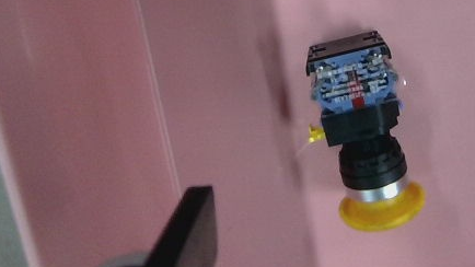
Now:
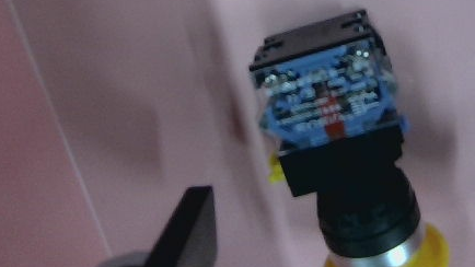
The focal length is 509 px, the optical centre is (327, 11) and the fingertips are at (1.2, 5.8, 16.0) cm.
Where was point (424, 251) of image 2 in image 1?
[407, 194]
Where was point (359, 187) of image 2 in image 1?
[370, 142]
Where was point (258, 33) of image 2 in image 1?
[307, 43]
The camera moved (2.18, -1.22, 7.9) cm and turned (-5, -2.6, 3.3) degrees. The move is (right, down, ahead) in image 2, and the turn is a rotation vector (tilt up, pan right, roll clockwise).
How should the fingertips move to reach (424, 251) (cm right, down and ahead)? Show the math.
Same point in image 1: (407, 194)
Lens distortion: small
Corrected for the turn = (407, 194) rotated by (5, 2.6, -3.3) degrees = (437, 141)
Shift in y = 141 − 251 = -110 px
Pixels from centre = 141 − 11 = 130 px
Depth = (focal length × move down − pixels from centre × move ahead) ÷ shift = (509 × (-1.22) − 130 × 7.9) ÷ (-110) = (-620.98 − 1027) ÷ (-110) = -1647.98 ÷ (-110) = 15.0 cm
Right of the camera = (x − centre x) × depth ÷ focal length = (424 − 327) × 15.0 ÷ 509 = 2.9 cm
Down from the camera = (y − centre y) × depth ÷ focal length = (251 − 11) × 15.0 ÷ 509 = 7.1 cm
Offset = (right, down, depth) − fingertips = (2.9, 7.1, 15.0) − (1.2, 5.8, 16.0) = (1.7, 1.3, -1.0) cm
Would closing now pinch that exact spot? maybe
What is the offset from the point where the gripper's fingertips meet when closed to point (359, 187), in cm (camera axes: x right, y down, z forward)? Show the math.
Same point in image 1: (370, 142)
Lens distortion: small
Corrected for the turn = (370, 142) rotated by (5, 2.6, -3.3) degrees = (398, 93)
Shift in y = 93 − 187 = -94 px
Pixels from centre = 93 − 11 = 82 px
Depth = (focal length × move down − pixels from centre × move ahead) ÷ shift = (509 × (-1.22) − 82 × 7.9) ÷ (-94) = (-620.98 − 647.8) ÷ (-94) = -1268.78 ÷ (-94) = 13.5 cm
Right of the camera = (x − centre x) × depth ÷ focal length = (359 − 327) × 13.5 ÷ 509 = 0.8 cm
Down from the camera = (y − centre y) × depth ÷ focal length = (187 − 11) × 13.5 ÷ 509 = 4.7 cm
Offset = (right, down, depth) − fingertips = (0.8, 4.7, 13.5) − (1.2, 5.8, 16.0) = (-0.4, -1.1, -2.5) cm
Would closing now pinch that exact spot? maybe
